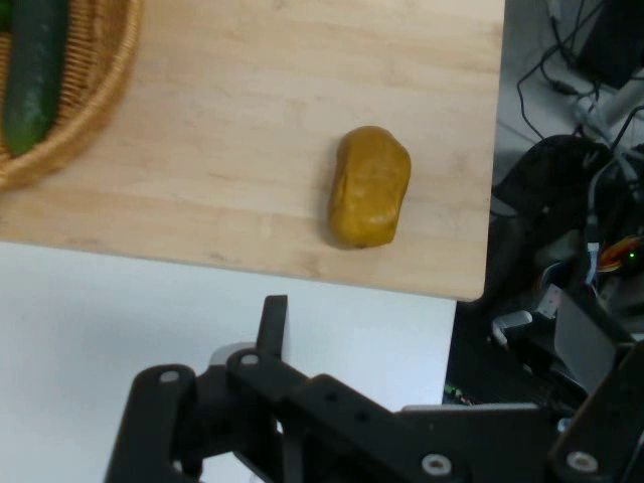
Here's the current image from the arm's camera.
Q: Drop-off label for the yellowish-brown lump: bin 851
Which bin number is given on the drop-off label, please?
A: Bin 851.
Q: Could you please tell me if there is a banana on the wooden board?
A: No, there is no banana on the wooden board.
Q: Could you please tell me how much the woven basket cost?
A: Sorry, I can't tell its price.
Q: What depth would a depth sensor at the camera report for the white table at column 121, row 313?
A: 46 cm
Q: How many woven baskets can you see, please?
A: Just one basket.
